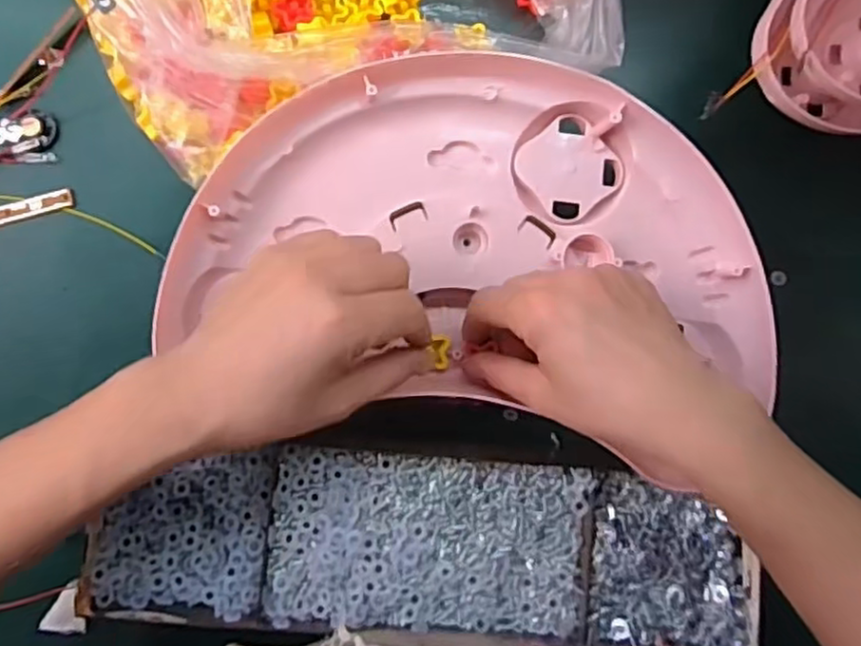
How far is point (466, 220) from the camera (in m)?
0.378
